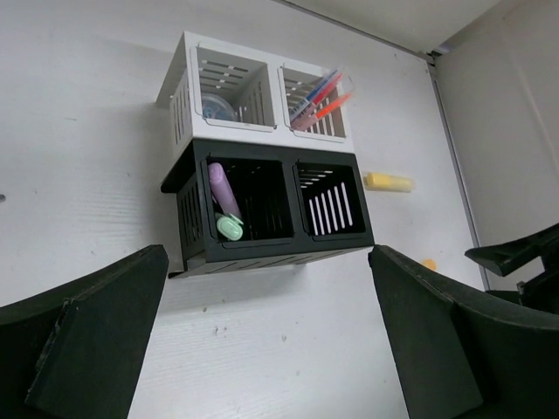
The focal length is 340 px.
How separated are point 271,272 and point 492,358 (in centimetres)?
38.0

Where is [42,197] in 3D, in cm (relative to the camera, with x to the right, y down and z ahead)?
(-23.5, -1.6, 33.2)

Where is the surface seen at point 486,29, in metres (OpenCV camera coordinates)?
(0.460, -0.418, 0.762)

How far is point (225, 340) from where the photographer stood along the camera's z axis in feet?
1.27

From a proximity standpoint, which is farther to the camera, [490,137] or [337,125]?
[490,137]

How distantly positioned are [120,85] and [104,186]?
12.9cm

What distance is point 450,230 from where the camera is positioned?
661 millimetres

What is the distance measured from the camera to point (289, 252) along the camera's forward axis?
1.009 feet

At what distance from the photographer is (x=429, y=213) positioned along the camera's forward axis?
2.104 feet

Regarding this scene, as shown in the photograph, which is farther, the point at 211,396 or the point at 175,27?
the point at 175,27

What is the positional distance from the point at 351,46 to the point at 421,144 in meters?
0.24

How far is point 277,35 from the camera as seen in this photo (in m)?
0.56

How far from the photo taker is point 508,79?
719mm

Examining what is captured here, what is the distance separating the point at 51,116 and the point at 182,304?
241 millimetres

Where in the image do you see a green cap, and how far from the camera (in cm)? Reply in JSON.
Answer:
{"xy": [230, 229], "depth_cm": 27.8}

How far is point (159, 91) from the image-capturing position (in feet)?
1.39

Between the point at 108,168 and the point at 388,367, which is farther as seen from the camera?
the point at 388,367

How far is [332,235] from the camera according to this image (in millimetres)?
337
